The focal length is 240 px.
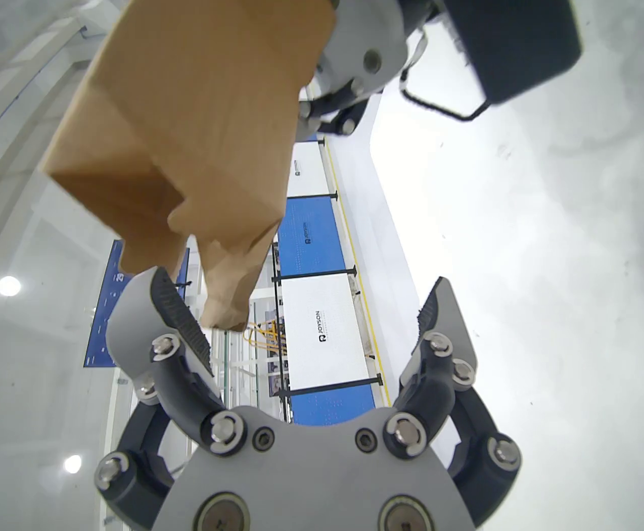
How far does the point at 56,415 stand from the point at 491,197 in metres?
6.065

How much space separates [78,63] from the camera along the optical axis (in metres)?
5.470

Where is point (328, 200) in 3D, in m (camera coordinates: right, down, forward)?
(0.101, -1.042, 3.908)

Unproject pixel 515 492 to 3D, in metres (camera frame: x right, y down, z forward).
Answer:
(0.277, 0.322, 0.307)

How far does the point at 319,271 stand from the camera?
3.318 meters

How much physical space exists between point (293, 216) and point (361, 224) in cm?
121.4

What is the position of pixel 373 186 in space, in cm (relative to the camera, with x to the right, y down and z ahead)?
(52.7, -81.4, 251.6)

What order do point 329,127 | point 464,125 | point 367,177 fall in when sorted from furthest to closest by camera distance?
point 367,177
point 464,125
point 329,127

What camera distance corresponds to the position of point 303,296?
3143 millimetres

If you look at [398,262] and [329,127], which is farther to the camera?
[398,262]

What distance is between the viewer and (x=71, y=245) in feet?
14.033

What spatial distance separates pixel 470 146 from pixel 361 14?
313 mm

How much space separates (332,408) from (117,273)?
10.037ft

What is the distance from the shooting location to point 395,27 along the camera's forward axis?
0.435 ft

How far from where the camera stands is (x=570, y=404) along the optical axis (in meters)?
0.243

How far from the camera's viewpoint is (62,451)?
3215mm

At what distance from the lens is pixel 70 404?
3.488 meters

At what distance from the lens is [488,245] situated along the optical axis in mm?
349

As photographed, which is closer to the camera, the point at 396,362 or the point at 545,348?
the point at 545,348

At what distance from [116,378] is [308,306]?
336.1cm

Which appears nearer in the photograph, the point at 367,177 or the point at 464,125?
the point at 464,125

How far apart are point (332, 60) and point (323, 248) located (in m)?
3.351

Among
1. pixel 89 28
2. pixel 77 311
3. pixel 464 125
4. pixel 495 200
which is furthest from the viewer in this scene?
pixel 89 28
